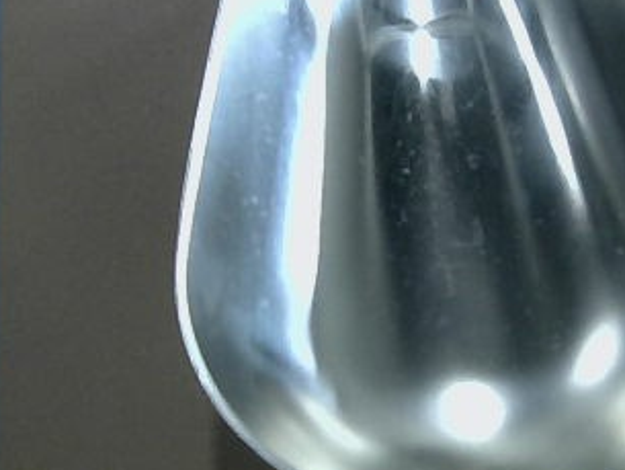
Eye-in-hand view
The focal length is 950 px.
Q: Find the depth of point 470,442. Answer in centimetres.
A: About 15.0 centimetres from the camera.
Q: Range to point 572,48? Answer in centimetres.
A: Close to 18.0 centimetres.
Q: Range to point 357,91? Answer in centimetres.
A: Around 18.6 centimetres.
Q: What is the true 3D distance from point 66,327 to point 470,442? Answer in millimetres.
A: Just about 98 millimetres.
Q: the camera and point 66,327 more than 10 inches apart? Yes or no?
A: No
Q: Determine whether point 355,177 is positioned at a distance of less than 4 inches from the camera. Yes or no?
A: No
